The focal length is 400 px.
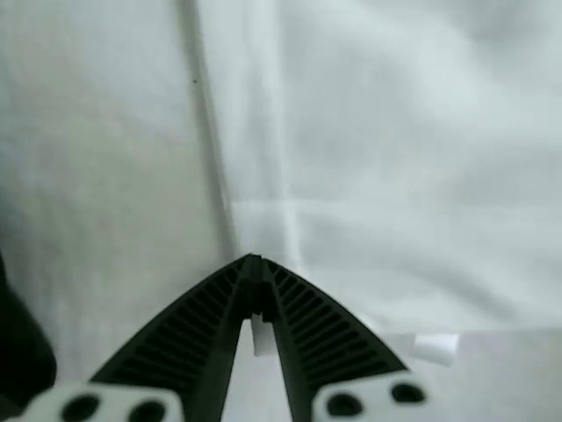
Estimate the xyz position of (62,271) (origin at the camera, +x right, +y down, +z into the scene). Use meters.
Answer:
(-0.075, 0.021, 0.137)

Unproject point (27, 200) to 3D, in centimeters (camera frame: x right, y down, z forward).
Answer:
(-8.4, -0.4, 13.2)

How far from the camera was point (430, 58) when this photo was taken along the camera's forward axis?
135mm

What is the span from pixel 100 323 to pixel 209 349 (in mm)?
69

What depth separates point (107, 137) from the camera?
0.13 metres

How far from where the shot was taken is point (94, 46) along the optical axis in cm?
12.3

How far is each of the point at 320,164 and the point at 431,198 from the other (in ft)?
0.14

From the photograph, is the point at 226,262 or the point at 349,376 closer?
the point at 349,376

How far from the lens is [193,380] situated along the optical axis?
0.08 m

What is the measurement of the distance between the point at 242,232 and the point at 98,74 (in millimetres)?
68

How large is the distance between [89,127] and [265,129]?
57mm

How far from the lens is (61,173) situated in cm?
13.1

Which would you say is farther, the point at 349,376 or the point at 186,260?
the point at 186,260

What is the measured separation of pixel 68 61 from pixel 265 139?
65mm

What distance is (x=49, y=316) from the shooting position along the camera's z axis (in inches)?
5.53

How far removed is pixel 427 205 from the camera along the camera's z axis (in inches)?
5.81

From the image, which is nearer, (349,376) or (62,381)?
(349,376)

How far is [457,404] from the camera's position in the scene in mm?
156

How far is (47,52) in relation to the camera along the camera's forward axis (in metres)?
0.12

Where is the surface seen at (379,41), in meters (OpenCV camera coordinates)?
(0.033, -0.056, 0.132)
